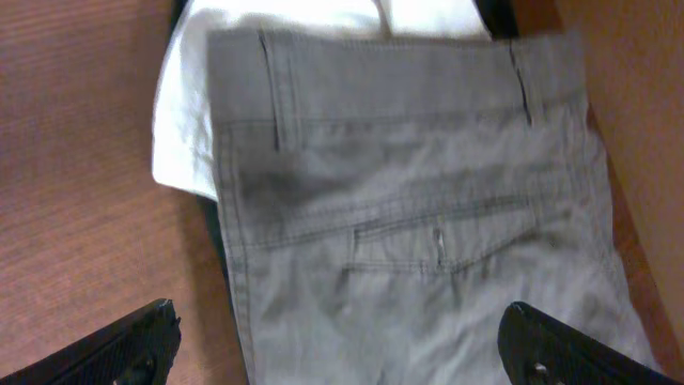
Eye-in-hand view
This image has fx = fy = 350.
Input: Robot, how far forward along the gripper's axis is the white shirt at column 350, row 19 from your fingertips? Reply in plain English.
Output: 15 centimeters more.
Input: How far to the side of the end effector does the grey cloth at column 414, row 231 lie? Reply in plain English.
Output: About 5 centimeters to the right, I think.
Input: Estimate the vertical offset, in the gripper's frame, from the end-effector axis to the white shirt. Reply in plain English.
Output: 8 centimeters up.
Input: How far does the hand have to reach forward to get level with the grey cloth? Reply in plain English.
Output: Approx. 11 centimeters.
